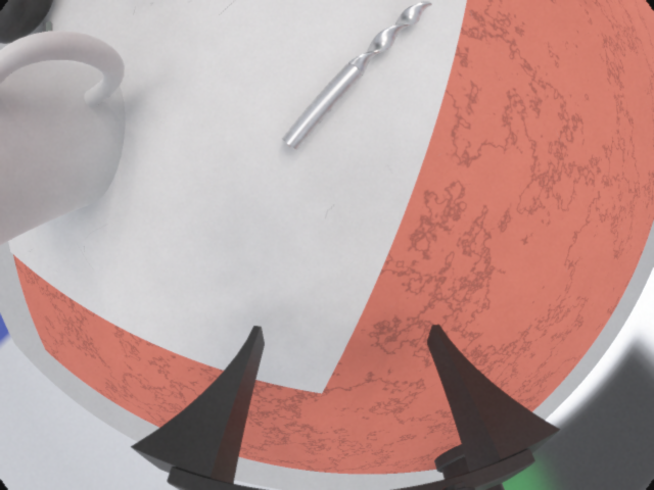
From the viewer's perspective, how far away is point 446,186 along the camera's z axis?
112 mm

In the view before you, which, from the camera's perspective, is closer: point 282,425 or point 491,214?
point 491,214

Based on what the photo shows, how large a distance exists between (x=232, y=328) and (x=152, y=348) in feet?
0.281

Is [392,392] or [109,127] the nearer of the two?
[109,127]

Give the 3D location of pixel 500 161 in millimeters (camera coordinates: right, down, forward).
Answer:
(93, -45, 106)

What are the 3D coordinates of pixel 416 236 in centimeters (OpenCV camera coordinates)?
(4.5, -0.4, 12.1)

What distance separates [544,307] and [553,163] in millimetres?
115

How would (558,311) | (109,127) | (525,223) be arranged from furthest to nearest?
(558,311), (525,223), (109,127)

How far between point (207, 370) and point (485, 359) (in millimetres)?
220

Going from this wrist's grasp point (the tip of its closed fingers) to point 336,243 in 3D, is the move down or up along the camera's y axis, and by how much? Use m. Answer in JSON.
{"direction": "up", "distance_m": 0.043}

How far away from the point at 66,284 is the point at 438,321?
0.300m

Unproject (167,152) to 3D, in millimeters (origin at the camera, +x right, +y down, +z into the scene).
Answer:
(-81, -47, 103)

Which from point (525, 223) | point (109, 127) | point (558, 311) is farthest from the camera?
point (558, 311)

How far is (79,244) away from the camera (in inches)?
4.70

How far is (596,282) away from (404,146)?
246 mm

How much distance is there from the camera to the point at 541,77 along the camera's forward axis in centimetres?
8.5

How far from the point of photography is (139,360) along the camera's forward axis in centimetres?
16.0

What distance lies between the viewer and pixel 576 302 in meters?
0.147

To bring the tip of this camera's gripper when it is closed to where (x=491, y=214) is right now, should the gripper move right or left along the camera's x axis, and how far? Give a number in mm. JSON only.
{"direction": "right", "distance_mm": 81}

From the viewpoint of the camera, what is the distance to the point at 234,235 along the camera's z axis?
12.0 cm

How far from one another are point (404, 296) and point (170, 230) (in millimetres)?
135

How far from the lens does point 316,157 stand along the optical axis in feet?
0.351

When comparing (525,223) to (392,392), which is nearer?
(525,223)

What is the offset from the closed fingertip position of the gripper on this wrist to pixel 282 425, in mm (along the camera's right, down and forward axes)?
(-51, 125, 79)

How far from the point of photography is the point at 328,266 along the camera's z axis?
127 mm

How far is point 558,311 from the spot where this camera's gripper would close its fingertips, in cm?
20.1

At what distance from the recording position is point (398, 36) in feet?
0.277
